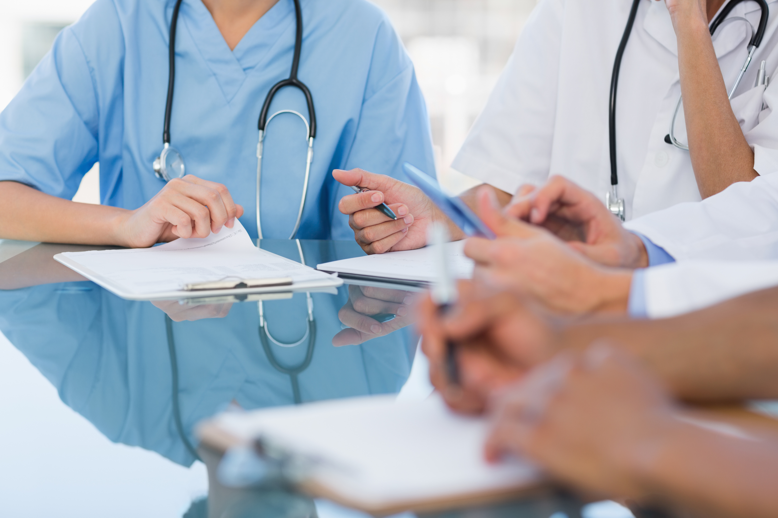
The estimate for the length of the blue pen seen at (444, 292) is 122 mm.
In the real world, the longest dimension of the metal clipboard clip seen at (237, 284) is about 132 mm.
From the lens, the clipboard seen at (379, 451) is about 718 mm away.
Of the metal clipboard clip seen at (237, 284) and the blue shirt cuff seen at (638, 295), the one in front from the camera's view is the blue shirt cuff.
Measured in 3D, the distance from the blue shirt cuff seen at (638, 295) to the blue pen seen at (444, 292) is 228 mm.
